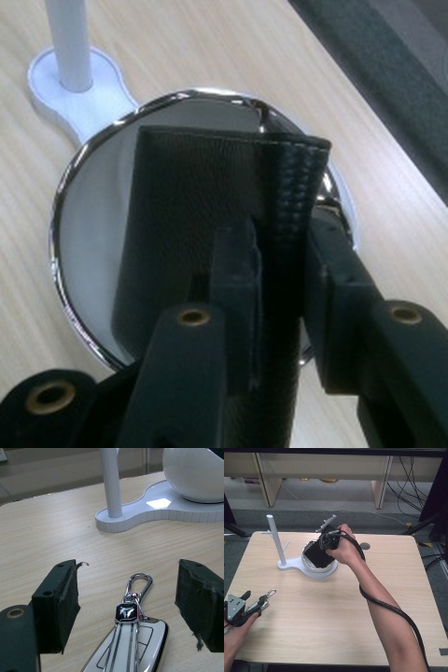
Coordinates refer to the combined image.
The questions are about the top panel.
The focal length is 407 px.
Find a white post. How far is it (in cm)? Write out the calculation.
Pixel: (67, 44)
Endpoints: (55, 47), (88, 44)
Span in the image = sqrt((88 - 55)^2 + (47 - 44)^2) = 33 px
True span ≈ 1.9 cm
Depth = focal length * true span / span in the image = 407 * 1.9 / 33 = 23.4 cm
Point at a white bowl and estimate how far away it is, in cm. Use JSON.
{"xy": [88, 211], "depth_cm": 17.8}
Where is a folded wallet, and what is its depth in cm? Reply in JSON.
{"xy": [183, 195], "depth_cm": 13.5}
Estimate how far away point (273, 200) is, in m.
0.094
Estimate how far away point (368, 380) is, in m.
0.071
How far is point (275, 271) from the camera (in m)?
0.094
